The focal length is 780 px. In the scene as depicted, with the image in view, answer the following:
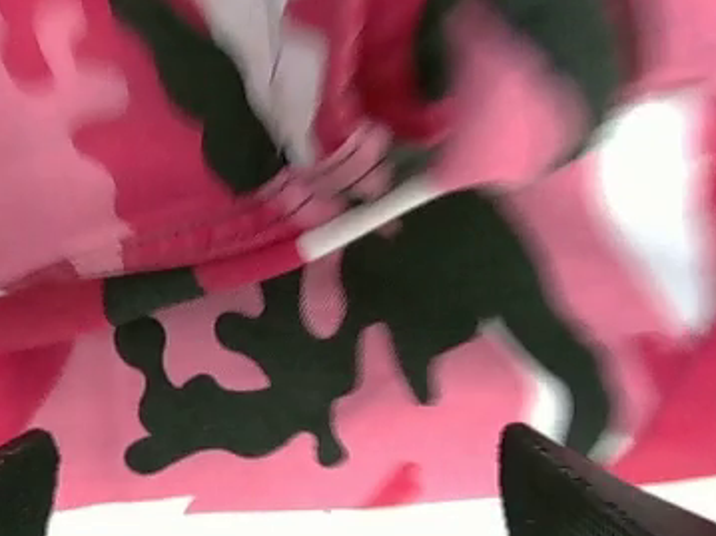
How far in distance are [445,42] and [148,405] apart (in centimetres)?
11.6

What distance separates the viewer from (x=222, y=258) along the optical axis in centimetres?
19.2

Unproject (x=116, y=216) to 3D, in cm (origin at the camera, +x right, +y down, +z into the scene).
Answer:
(-5.8, -1.2, 18.4)

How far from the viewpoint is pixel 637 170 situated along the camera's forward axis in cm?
25.6

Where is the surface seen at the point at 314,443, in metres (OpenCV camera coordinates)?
(-0.012, 0.049, 0.214)

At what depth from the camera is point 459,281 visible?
0.233 m

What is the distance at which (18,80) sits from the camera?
0.178m

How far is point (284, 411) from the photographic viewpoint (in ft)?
0.696

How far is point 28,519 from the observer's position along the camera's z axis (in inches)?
4.93

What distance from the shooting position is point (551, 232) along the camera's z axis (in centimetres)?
24.5

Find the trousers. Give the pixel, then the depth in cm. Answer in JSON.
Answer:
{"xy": [230, 164], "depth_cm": 18.7}

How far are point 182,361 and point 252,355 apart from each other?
0.063 feet

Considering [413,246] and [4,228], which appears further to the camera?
[413,246]

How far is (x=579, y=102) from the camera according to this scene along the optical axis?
0.548 feet

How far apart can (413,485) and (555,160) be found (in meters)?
0.102

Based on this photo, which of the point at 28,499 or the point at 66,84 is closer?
the point at 28,499

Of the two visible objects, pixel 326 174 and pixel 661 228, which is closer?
pixel 326 174
